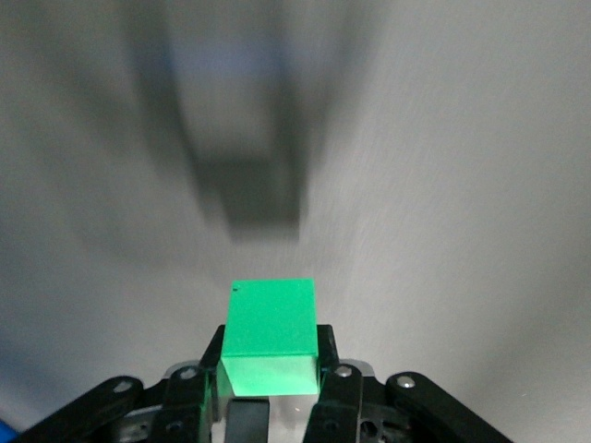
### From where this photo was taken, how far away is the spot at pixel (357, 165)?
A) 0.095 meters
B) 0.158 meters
B)

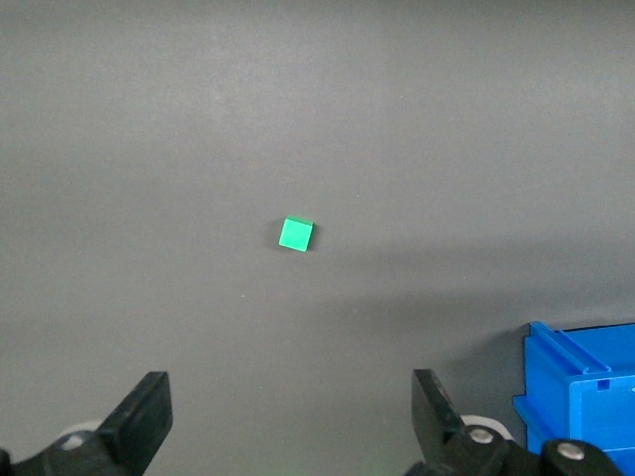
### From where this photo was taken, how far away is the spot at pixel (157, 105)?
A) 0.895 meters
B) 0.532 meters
B)

